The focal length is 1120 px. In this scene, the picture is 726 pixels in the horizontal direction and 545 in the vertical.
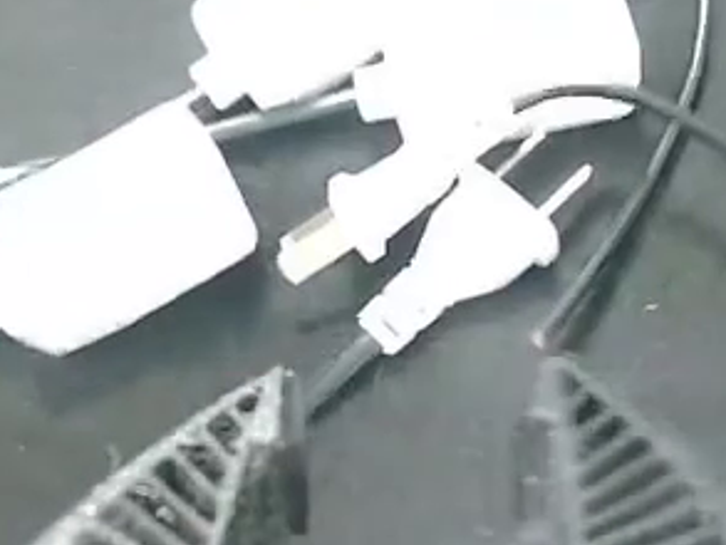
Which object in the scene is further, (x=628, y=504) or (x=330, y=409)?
(x=330, y=409)

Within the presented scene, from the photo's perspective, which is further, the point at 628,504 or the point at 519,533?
the point at 519,533

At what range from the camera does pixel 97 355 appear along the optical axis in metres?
0.231

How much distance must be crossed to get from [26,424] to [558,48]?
12.9 centimetres

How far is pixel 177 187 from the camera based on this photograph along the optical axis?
0.218m

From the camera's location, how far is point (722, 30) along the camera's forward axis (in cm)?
23.6

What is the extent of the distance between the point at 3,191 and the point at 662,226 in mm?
137

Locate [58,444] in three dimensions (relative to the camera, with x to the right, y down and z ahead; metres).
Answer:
(-0.060, 0.034, 0.224)

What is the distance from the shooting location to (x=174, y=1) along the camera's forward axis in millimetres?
270

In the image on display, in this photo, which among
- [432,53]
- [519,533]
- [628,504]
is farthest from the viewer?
[432,53]

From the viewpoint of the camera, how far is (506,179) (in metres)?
0.230

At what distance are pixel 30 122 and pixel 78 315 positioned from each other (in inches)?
2.60

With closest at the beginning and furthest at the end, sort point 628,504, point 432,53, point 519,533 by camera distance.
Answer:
point 628,504 < point 519,533 < point 432,53

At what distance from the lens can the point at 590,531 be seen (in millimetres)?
99

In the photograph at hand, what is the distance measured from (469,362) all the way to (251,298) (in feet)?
0.155

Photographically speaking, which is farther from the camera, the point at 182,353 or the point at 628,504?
the point at 182,353

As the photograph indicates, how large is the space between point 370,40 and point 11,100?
88mm

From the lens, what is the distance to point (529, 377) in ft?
0.693

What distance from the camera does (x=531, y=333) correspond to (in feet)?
0.705

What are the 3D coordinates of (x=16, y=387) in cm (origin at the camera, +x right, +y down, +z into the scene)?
(-7.0, 2.3, 23.1)

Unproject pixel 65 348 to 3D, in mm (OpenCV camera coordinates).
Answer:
(-58, 15, 223)

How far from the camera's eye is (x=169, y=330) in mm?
230

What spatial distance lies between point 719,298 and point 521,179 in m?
0.046
